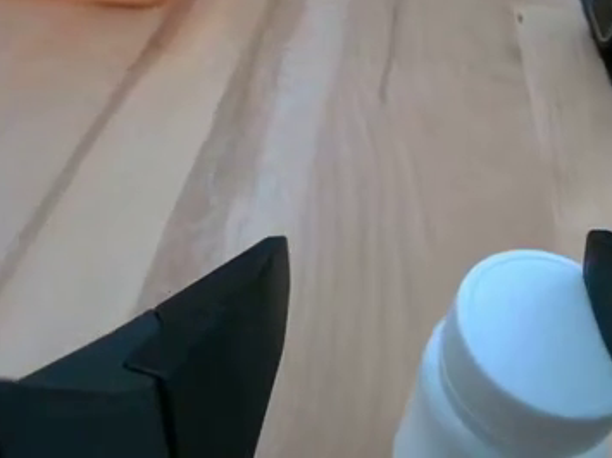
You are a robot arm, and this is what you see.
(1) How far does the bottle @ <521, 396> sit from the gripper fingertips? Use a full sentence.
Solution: The bottle @ <521, 396> lies roughly 3.1 cm from the fingertips.
